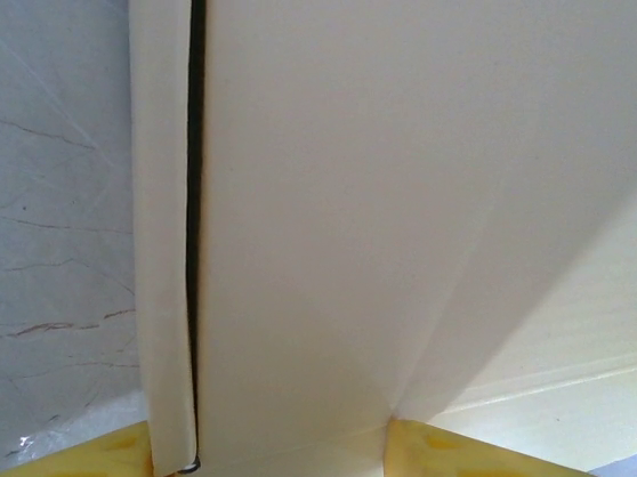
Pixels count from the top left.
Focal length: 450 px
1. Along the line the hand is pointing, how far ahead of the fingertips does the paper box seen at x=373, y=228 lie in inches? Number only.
0.6
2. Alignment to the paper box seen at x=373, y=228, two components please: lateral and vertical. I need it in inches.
0.7 right; 1.6 up
